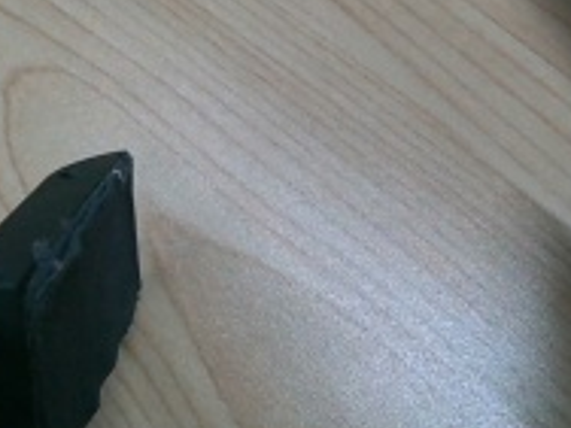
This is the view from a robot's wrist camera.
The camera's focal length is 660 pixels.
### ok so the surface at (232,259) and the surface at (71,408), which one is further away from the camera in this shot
the surface at (232,259)

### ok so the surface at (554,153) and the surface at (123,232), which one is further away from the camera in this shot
the surface at (554,153)

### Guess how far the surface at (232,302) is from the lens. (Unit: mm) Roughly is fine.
about 106 millimetres

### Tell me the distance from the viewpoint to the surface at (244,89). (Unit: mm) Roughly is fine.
about 123 millimetres

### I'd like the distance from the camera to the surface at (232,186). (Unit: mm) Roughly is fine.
about 115 millimetres

